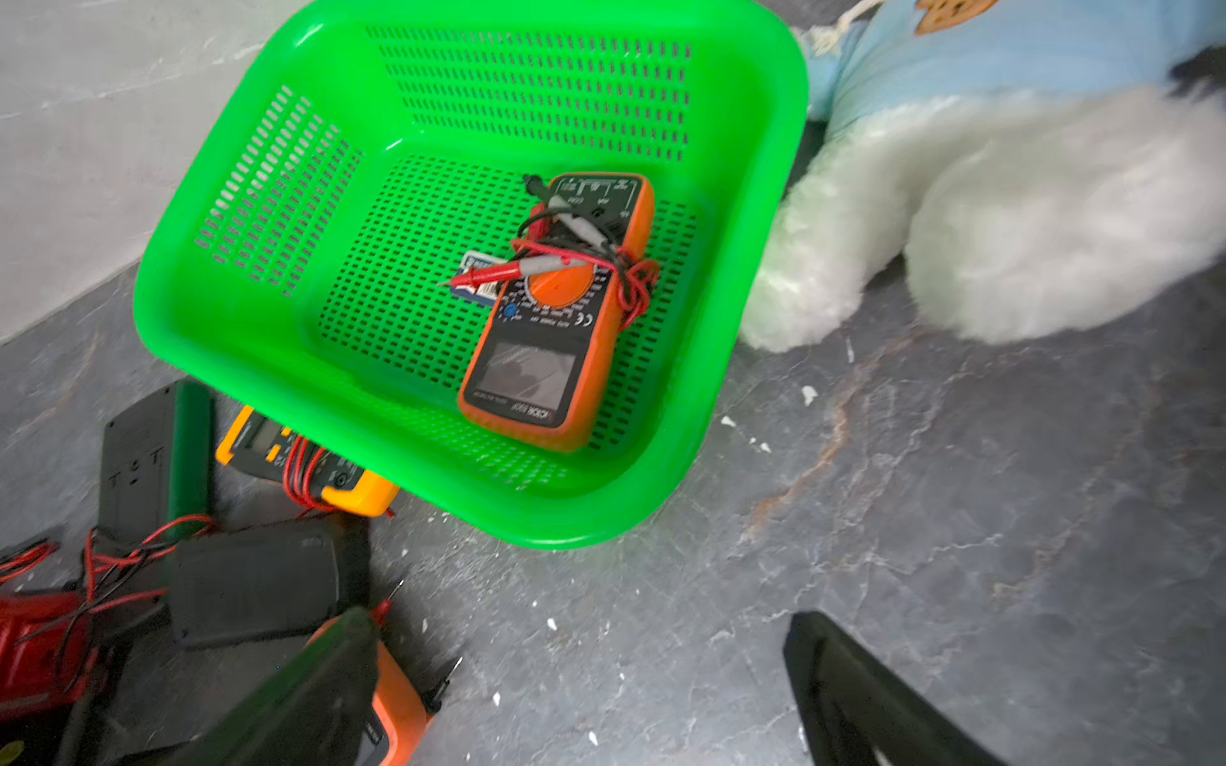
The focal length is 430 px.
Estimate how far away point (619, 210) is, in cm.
26.4
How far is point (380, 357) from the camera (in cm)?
32.8
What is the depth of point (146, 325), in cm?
25.9
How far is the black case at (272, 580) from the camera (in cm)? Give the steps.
Physical size ≈ 12.4 cm
Opposite edges: (168, 599), (368, 564)
Size in the image = √((368 − 168)² + (599 − 564)²) = 203 px
Distance = focal length × physical size ÷ size in the image = 430 × 12.4 ÷ 203 = 26.3 cm
